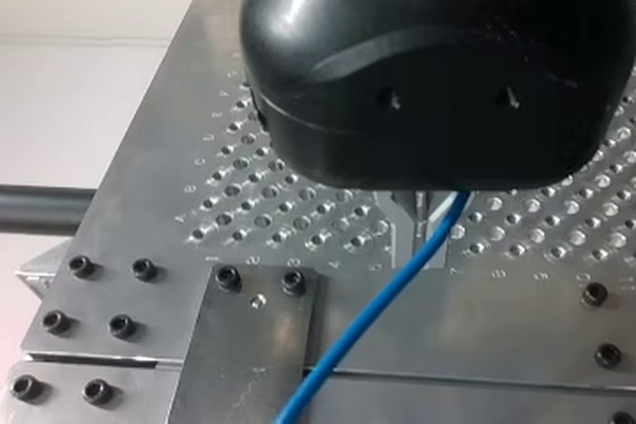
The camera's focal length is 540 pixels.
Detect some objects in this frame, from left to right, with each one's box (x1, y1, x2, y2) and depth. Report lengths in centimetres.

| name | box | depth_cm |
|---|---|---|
| black bolt | [11, 375, 42, 401] | 22.4 |
| black bolt | [42, 311, 71, 334] | 24.1 |
| black bolt | [67, 254, 95, 279] | 26.0 |
| black bolt | [83, 378, 113, 406] | 22.3 |
| black bolt | [108, 314, 138, 339] | 24.1 |
| black bolt | [131, 258, 157, 281] | 25.9 |
| metal plate | [170, 267, 318, 424] | 22.9 |
| black bolt | [216, 265, 240, 292] | 25.0 |
| black bolt | [283, 270, 306, 297] | 24.5 |
| black bolt | [581, 283, 608, 307] | 25.2 |
| black bolt | [594, 343, 622, 369] | 23.3 |

